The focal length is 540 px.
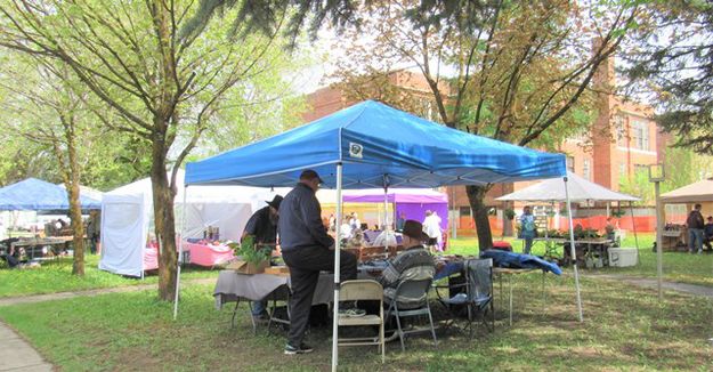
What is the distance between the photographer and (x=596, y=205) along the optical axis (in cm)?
3731

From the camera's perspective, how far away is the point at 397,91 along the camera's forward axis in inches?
518

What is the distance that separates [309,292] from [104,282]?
906cm

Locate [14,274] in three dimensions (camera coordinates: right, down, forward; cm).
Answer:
(-946, 244, 1484)

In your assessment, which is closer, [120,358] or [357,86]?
[120,358]

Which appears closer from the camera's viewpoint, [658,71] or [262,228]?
[262,228]

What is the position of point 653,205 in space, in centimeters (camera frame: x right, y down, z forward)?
(2203, 148, 3988)

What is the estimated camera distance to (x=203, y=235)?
17828 millimetres

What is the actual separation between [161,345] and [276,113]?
563 inches

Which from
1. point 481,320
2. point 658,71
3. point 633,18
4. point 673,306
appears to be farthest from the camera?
point 658,71

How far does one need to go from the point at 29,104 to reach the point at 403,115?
11.1 meters

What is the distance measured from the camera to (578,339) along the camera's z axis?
6.19 m

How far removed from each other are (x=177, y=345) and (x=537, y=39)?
9.33m

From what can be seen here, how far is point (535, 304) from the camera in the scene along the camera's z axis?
8.59 metres

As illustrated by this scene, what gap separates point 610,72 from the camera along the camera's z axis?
1375 cm

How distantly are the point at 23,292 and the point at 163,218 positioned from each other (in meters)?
4.65

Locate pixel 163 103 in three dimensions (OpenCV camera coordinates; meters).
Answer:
(-3.25, -1.39, 9.05)

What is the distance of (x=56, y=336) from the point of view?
7137 mm

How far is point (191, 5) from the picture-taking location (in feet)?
27.5

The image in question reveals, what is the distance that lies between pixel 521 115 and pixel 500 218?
2305 cm

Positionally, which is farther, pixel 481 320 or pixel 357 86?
pixel 357 86

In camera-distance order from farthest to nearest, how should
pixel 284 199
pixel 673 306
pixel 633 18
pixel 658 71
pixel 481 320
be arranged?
pixel 658 71 → pixel 633 18 → pixel 673 306 → pixel 481 320 → pixel 284 199

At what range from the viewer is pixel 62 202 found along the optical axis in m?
19.6
